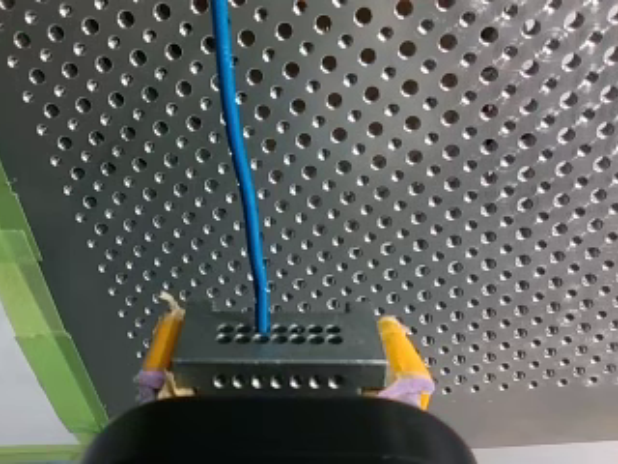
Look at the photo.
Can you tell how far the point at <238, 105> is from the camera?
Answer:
Its depth is about 31.1 cm.
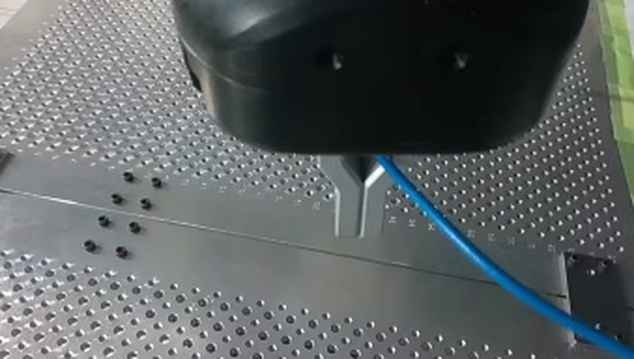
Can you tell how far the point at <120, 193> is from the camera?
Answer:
Its depth is about 58.0 cm.
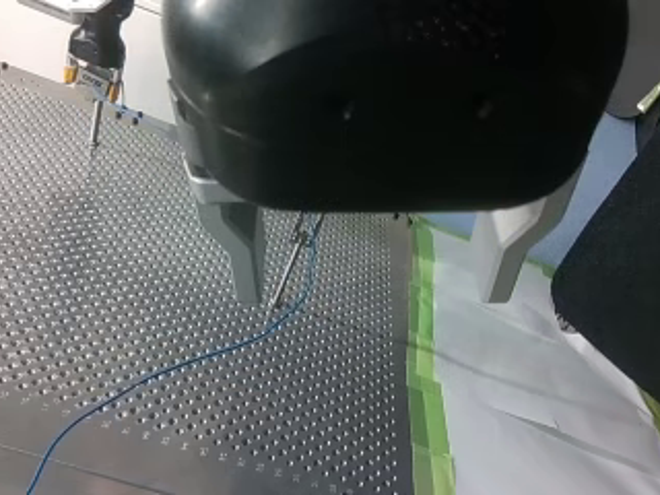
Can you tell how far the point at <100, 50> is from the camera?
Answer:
Its depth is about 86.0 cm.
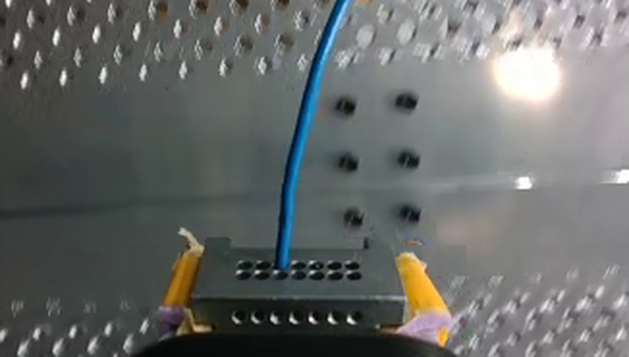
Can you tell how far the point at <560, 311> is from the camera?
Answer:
Its depth is about 32.0 cm.
